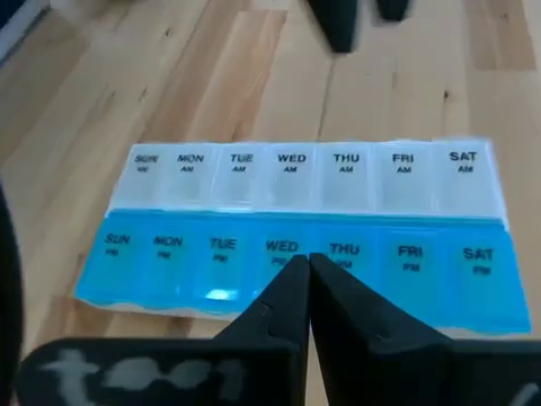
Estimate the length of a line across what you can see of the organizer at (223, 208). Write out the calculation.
Physical span ≈ 17.6 cm
Edge pixels: (106, 215), (510, 237)
Apparent span = √((510 - 106)² + (237 - 215)²) = 405 px
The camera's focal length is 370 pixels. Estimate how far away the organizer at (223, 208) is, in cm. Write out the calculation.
Depth = focal length · physical span / apparent span = 370 · 17.6 / 405 = 16.1 cm
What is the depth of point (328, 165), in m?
0.172
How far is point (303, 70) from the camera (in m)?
0.268
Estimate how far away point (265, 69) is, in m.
0.275
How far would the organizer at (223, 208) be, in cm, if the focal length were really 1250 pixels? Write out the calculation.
Depth = focal length · physical span / apparent span = 1250 · 17.6 / 405 = 54.3 cm
